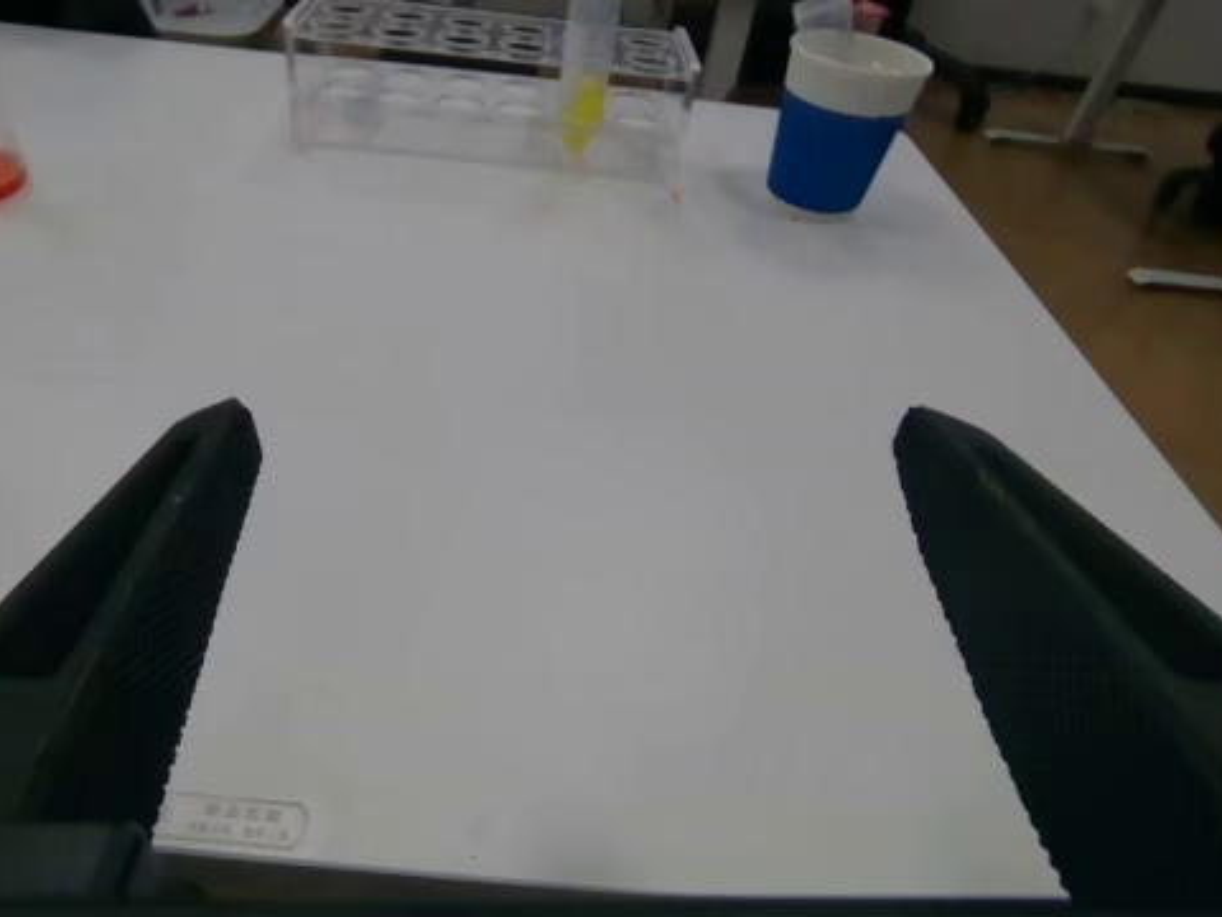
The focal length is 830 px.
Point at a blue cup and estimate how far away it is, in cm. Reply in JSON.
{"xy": [859, 75], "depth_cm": 43.6}
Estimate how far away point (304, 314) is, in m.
0.383
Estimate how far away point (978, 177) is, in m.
2.466
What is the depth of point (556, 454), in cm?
32.9
